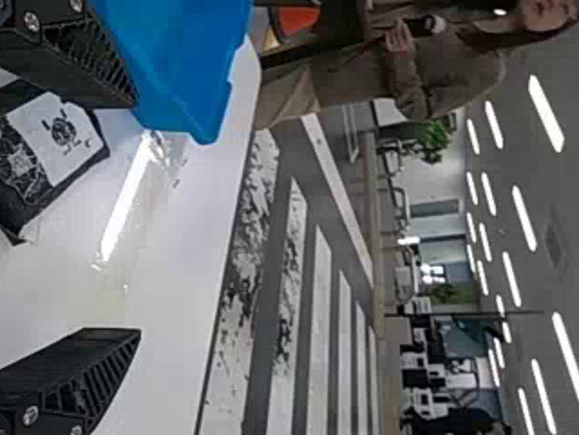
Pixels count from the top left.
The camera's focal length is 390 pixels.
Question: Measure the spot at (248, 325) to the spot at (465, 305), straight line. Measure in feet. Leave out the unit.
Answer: 19.1

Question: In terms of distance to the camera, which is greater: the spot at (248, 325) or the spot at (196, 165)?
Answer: spot at (248, 325)

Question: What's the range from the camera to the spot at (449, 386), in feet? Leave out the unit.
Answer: 22.2

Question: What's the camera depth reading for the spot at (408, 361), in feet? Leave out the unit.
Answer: 22.1

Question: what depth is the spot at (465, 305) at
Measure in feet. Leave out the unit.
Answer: 22.6

